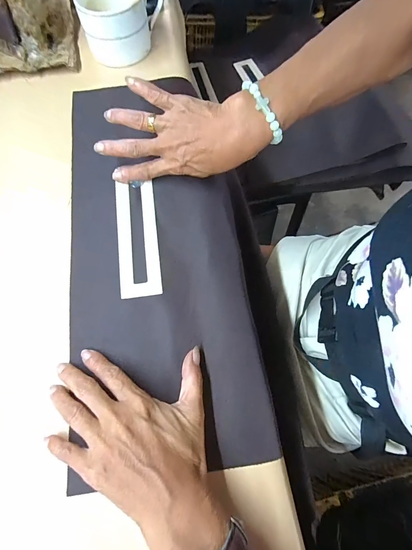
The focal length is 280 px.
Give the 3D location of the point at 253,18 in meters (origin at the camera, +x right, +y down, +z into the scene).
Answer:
(0.116, -0.638, 0.732)

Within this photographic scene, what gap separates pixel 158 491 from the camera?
176 millimetres

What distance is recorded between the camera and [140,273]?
0.280m

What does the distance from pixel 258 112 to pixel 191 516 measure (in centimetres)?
31.2

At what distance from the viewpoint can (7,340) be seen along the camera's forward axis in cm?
44.2

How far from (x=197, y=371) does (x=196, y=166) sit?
199mm

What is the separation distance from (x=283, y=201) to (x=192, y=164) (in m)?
0.643

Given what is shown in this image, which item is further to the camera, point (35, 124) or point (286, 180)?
point (286, 180)

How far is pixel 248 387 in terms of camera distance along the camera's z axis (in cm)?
24.4

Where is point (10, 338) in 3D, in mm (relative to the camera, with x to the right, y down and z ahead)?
(-323, 106, 444)

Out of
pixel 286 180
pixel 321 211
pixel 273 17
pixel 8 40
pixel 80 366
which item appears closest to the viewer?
pixel 80 366

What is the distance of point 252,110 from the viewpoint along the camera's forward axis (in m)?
0.255

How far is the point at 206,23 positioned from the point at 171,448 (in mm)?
1714

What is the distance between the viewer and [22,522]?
27.1 centimetres

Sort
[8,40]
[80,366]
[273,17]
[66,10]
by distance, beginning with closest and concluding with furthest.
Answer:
[80,366]
[8,40]
[66,10]
[273,17]

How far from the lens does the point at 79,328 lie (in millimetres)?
258

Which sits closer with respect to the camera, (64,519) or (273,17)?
(64,519)

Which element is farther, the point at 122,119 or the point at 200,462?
the point at 122,119

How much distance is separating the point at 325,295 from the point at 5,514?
16.99 inches

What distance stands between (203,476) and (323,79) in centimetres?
33.3

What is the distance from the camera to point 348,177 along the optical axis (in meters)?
0.586

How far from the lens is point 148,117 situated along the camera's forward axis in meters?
0.283

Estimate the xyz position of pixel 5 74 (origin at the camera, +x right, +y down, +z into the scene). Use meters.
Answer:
(-0.264, -0.260, 0.367)
